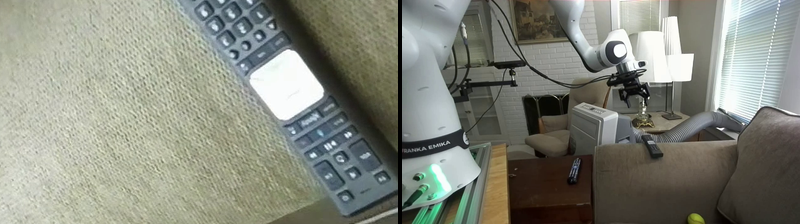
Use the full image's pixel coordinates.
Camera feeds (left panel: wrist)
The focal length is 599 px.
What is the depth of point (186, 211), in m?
0.436
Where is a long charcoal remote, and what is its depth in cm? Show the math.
Location: (285, 83)
Endpoints: (253, 92), (316, 47)
Size in pixels = √((316 − 253)² + (92 − 47)²) = 77 px
Physical size ≈ 4.3 cm
Distance from the camera = focal length × physical size ÷ size in pixels = 599 × 4.3 ÷ 77 = 33.5 cm
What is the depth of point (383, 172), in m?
0.348
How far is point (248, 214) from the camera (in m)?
0.435
